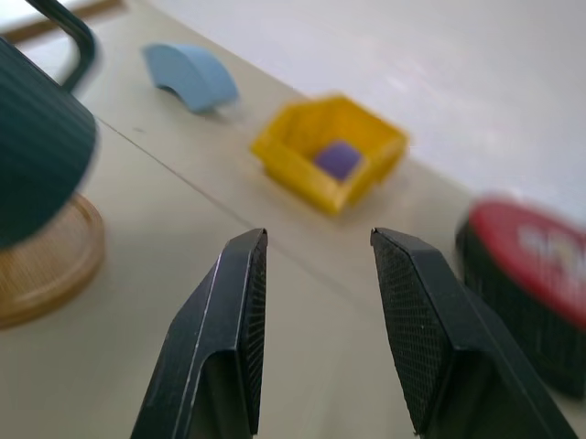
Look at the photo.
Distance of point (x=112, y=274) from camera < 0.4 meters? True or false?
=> true
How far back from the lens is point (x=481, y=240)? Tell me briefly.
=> Point (x=481, y=240) is at a depth of 0.351 meters.
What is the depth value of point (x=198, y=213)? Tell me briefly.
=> In this image, the depth of point (x=198, y=213) is roughly 0.335 meters.
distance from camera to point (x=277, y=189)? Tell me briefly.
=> The range from the camera to point (x=277, y=189) is 0.408 meters.
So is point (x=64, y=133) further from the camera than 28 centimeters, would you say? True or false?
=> false
